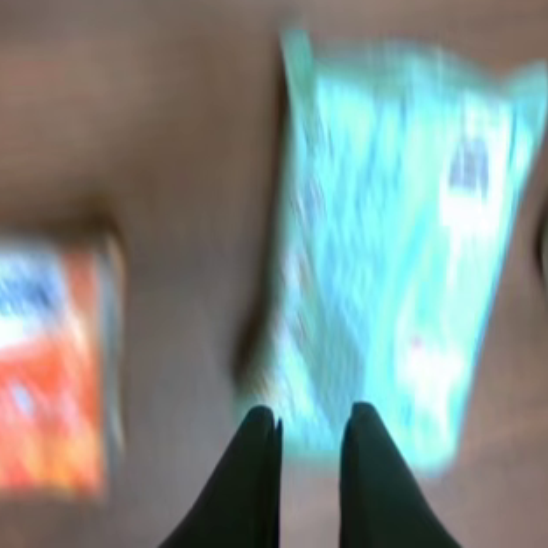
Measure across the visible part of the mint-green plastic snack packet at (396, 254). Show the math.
Actual size ≈ 6.7 cm
Edge pixels: (276, 240), (502, 267)
Size in pixels = √((502 - 276)² + (267 - 240)²) = 228 px
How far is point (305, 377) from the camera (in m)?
0.166
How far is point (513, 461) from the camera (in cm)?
22.0
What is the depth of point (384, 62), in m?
0.165
